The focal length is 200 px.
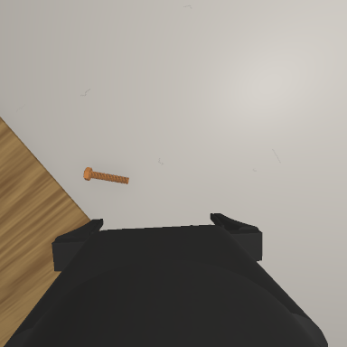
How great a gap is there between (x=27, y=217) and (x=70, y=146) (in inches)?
2.72

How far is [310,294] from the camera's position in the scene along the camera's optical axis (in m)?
0.193

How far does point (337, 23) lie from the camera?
6.37 inches

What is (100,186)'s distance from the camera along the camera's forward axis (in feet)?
0.531

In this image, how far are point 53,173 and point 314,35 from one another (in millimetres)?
230

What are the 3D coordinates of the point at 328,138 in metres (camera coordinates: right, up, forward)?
(0.125, 0.028, 0.174)

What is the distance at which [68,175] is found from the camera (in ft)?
0.520

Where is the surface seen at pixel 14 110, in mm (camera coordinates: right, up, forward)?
(-124, 49, 148)

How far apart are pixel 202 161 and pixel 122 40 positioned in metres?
0.110

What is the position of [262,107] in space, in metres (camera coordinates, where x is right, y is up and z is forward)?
(0.070, 0.053, 0.165)

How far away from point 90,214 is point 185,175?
0.087 meters

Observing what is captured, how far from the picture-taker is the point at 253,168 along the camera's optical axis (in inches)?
6.75

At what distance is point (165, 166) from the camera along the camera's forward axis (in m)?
0.165

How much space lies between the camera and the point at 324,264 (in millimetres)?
189

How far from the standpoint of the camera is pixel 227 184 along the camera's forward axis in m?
0.171

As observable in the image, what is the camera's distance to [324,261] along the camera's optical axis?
189 mm

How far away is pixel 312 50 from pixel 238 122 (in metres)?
0.076
